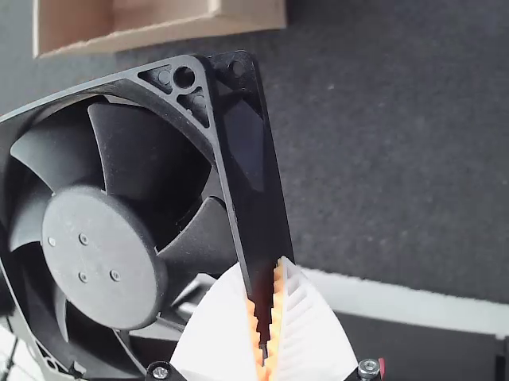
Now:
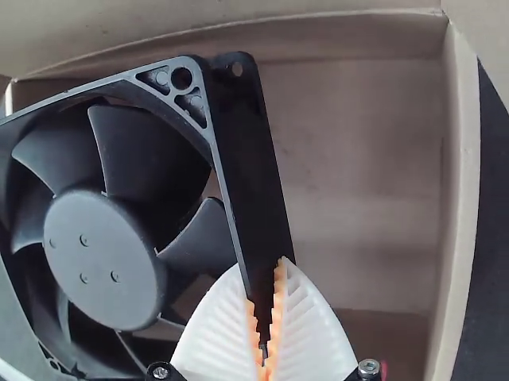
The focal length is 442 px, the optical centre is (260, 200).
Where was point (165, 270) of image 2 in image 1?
moved
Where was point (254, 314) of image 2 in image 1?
moved
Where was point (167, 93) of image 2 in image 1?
moved
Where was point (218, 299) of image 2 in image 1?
moved
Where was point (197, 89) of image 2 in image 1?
moved
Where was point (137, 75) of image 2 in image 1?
moved
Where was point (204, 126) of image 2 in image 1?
moved
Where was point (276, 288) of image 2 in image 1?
moved
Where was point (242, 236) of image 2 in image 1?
moved
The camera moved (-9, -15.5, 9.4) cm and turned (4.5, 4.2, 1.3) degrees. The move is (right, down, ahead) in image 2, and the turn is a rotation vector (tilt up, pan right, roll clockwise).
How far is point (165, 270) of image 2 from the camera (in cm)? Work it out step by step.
Same point in image 1: it moved, so can't triangulate
Depth ≈ 13.8 cm
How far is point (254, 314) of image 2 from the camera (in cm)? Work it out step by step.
Same point in image 1: it moved, so can't triangulate
Depth ≈ 12.3 cm
